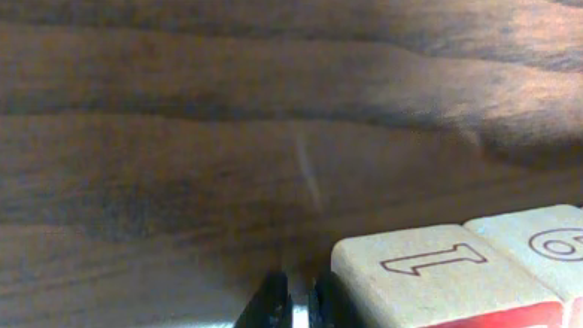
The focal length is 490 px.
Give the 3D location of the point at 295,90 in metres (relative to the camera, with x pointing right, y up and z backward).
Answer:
(0.001, 0.013, -0.087)

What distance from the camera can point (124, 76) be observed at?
0.259ft

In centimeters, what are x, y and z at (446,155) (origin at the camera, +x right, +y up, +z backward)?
(3.2, 0.2, -9.9)

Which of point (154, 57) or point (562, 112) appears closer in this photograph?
point (154, 57)

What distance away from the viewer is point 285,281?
9.4cm

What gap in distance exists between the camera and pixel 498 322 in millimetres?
78

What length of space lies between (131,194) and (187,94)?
20 mm

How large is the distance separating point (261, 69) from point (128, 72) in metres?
0.02

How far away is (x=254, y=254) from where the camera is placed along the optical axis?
0.310 ft

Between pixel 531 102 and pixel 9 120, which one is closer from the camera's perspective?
pixel 9 120

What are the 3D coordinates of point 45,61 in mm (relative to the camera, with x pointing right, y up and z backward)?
(-39, 16, -75)

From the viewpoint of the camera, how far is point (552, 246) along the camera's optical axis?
0.09 meters

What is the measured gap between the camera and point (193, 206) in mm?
88

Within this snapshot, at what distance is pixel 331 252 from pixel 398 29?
0.05 meters

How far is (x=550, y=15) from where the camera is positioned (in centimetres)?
9.6

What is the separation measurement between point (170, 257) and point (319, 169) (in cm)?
3.2

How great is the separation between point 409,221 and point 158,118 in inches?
2.14

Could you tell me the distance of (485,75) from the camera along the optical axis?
0.10 metres

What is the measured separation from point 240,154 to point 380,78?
0.03m

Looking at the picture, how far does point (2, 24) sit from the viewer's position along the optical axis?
0.237ft
